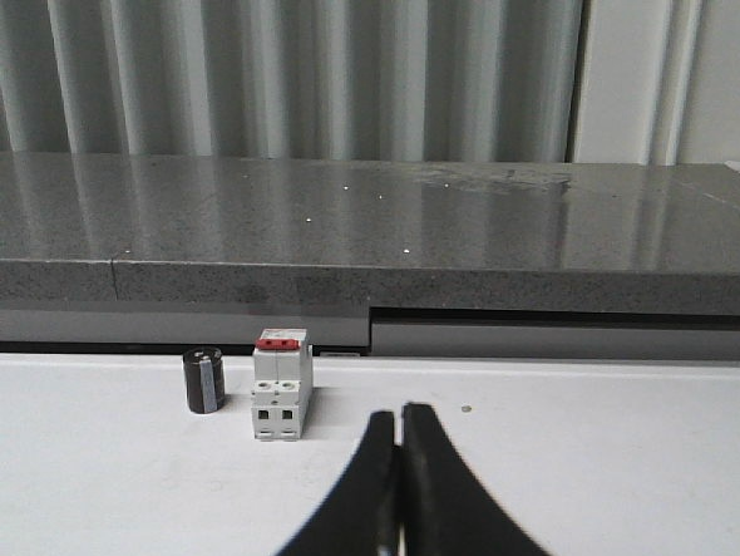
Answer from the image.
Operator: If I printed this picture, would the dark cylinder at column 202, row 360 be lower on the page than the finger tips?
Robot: no
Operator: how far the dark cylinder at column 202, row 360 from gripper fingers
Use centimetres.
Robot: 39.2
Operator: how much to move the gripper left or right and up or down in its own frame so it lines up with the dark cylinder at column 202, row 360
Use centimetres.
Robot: 15.5 left and 14.9 down
